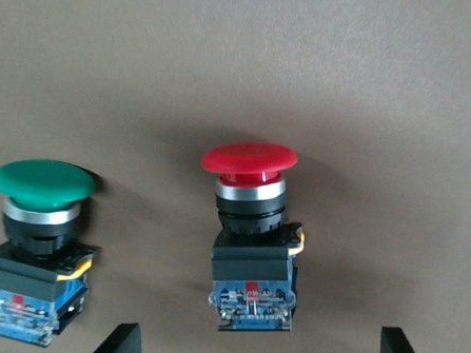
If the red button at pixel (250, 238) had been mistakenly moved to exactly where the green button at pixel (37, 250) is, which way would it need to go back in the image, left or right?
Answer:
Right.
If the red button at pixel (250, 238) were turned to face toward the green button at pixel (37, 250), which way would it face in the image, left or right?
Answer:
Left.
